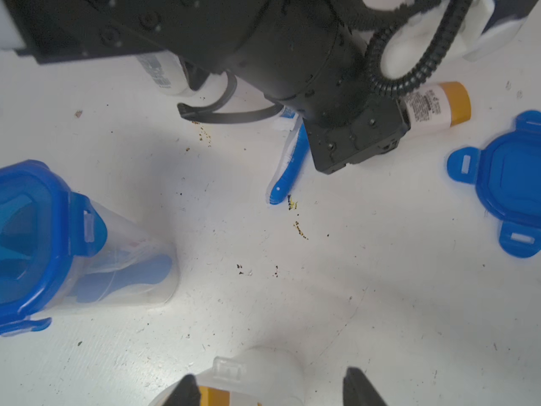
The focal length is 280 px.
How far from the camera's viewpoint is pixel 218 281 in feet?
0.867

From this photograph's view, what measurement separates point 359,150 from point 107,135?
28.8cm

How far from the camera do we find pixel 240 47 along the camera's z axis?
127 millimetres

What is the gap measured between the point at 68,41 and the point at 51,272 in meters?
0.098

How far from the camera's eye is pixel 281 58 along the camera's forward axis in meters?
0.145

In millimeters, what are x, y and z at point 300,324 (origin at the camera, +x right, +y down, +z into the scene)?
(26, 101, 245)

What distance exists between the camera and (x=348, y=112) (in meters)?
0.201

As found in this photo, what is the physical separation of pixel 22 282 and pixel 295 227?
0.670 ft

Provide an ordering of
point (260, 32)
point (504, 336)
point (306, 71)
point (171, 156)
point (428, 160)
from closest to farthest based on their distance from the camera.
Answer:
point (260, 32) < point (306, 71) < point (504, 336) < point (428, 160) < point (171, 156)

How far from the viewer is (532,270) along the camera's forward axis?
9.50 inches

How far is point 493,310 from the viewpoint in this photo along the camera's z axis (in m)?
0.234

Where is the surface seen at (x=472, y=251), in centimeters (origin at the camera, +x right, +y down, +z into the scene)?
(17.2, 4.0, 25.0)

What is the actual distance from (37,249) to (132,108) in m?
0.245

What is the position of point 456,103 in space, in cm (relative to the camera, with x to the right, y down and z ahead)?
(16.6, -8.2, 27.1)

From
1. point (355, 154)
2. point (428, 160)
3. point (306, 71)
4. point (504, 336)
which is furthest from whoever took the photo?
point (428, 160)

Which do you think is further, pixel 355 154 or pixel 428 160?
pixel 428 160

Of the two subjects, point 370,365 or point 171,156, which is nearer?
point 370,365

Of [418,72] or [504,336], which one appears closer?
[418,72]

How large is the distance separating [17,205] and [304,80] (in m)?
0.169

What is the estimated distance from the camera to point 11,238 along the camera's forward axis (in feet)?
0.459

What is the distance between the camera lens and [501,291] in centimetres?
23.8

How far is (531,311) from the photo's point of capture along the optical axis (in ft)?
0.760

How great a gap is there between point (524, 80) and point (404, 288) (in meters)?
0.227
